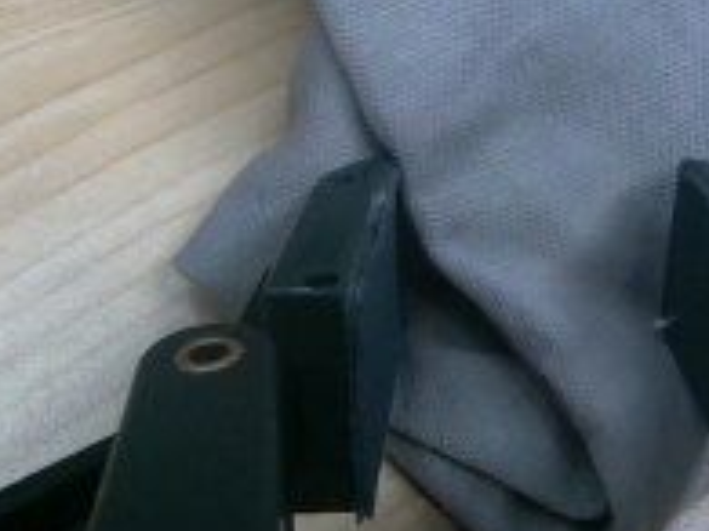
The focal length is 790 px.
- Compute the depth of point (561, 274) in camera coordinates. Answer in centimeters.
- around 9.3 cm
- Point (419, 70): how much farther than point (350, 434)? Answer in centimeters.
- around 2.5 cm
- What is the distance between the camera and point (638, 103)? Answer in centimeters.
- around 9.9 cm
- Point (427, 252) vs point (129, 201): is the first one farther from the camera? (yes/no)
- no
